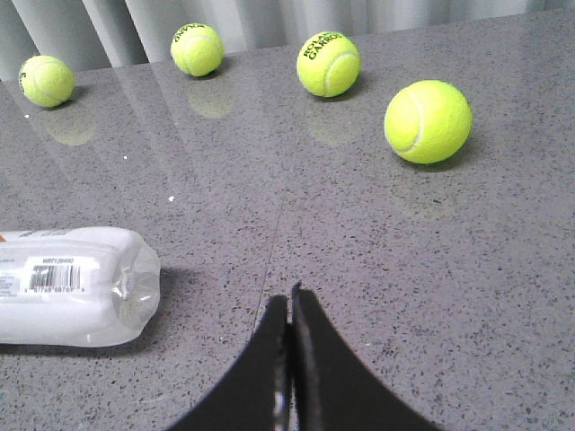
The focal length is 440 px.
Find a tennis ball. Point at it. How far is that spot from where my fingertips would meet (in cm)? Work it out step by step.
Where the fingertips would meet: pixel (296, 326), depth ≈ 11.7 cm
Tennis ball: pixel (328, 58), depth ≈ 45.1 cm
Ahead = object depth - fingertip depth = 45.1 - 11.7 = 33.4 cm
Right of the fingertips ≈ 4.1 cm
Down from the fingertips ≈ -18.1 cm
Distance = sqrt(ahead^2 + right^2 + down^2) = sqrt(33.4^2 + 4.1^2 + (-18.1)^2) = 38.2 cm
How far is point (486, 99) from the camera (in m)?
0.432
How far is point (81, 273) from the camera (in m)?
0.262
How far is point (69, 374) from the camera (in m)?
0.282
